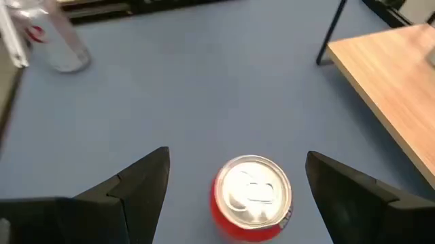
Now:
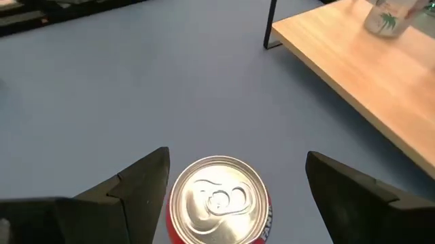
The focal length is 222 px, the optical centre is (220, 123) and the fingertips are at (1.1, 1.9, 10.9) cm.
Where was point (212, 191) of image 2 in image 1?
[248, 182]
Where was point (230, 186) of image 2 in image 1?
[262, 181]
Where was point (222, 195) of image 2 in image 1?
[255, 186]
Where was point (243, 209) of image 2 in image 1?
[270, 200]
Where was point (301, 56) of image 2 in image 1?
[351, 80]
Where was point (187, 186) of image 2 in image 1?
[229, 175]
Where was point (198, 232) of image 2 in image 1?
[235, 209]
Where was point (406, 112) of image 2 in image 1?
out of view
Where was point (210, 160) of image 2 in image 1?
[249, 158]
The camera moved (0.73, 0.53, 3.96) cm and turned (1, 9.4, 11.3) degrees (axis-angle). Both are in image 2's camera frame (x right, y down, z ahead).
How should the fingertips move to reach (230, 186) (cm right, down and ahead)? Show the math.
In image 1: (262, 181)
Lens distortion: small
Corrected for the turn = (262, 181) rotated by (-1, -9.4, -11.3) degrees = (236, 178)
Disparity in y = 178 − 186 = -8 px, too small to triangulate
Depth ≈ 12.6 cm
Right of the camera = (x − centre x) × depth ÷ focal length = (230 − 220) × 12.6 ÷ 222 = 0.6 cm
Down from the camera = (y − centre y) × depth ÷ focal length = (186 − 123) × 12.6 ÷ 222 = 3.6 cm
Offset = (right, down, depth) − fingertips = (0.6, 3.6, 12.6) − (1.1, 1.9, 10.9) = (-0.5, 1.7, 1.7) cm
Would closing now pinch that exact spot? no
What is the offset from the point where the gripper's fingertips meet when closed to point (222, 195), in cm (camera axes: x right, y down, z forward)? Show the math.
In image 1: (255, 186)
Lens distortion: small
Corrected for the turn = (255, 186) rotated by (-1, -9.4, -11.3) degrees = (230, 185)
Disparity in y = 185 − 195 = -10 px
Pixels from centre = 185 − 123 = 62 px
Depth = (focal length × move down − pixels from centre × move ahead) ÷ disparity = (222 × 0.53 − 62 × 3.96) ÷ (-10) = (117.66 − 245.52) ÷ (-10) = -127.86 ÷ (-10) = 12.8 cm
Right of the camera = (x − centre x) × depth ÷ focal length = (222 − 220) × 12.8 ÷ 222 = 0.1 cm
Down from the camera = (y − centre y) × depth ÷ focal length = (195 − 123) × 12.8 ÷ 222 = 4.2 cm
Offset = (right, down, depth) − fingertips = (0.1, 4.2, 12.8) − (1.1, 1.9, 10.9) = (-1.0, 2.3, 1.9) cm
Would closing now pinch that exact spot? no
